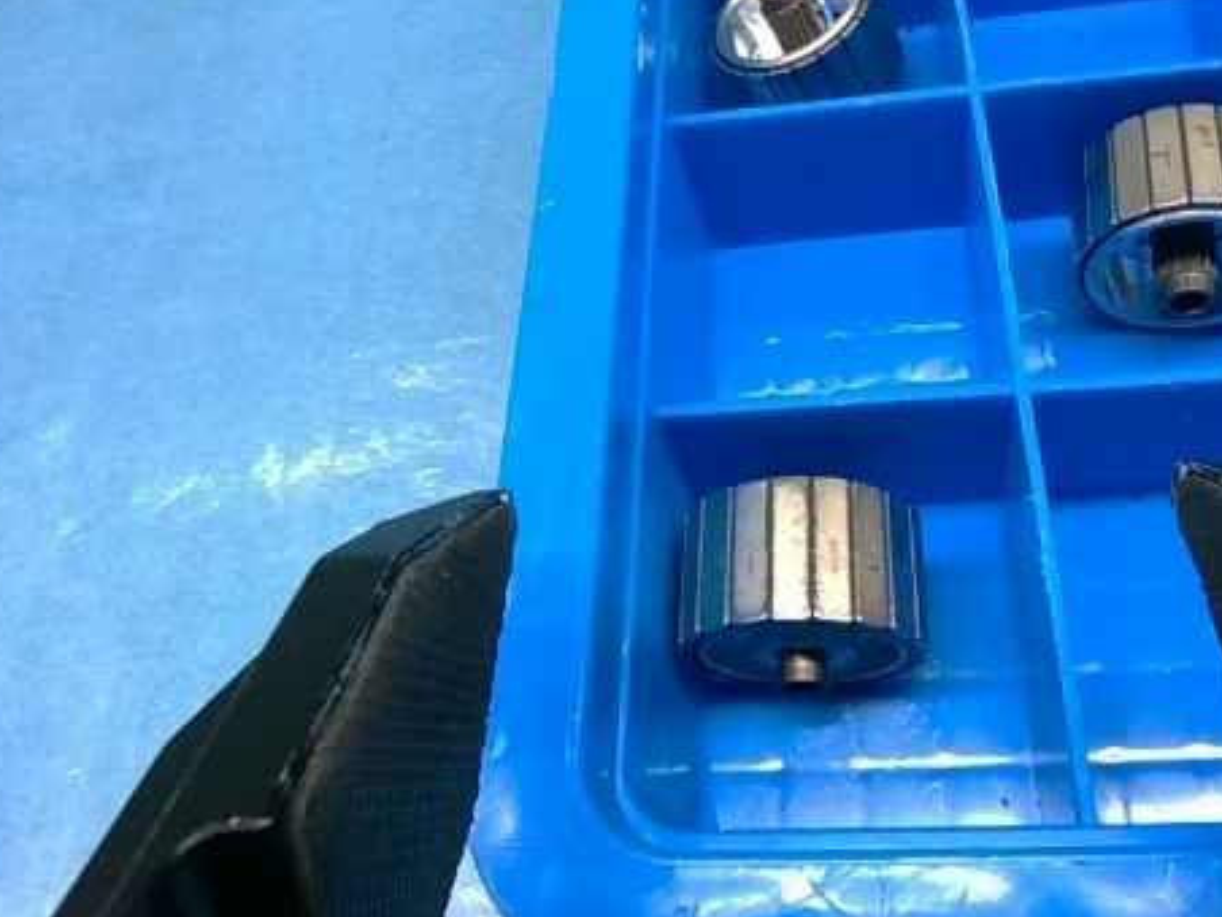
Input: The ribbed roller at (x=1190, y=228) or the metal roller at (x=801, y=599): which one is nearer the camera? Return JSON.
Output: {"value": "metal roller"}
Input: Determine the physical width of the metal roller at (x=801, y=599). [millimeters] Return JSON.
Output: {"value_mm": 31}
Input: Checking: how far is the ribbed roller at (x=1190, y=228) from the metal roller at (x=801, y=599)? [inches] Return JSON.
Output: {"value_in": 3.2}
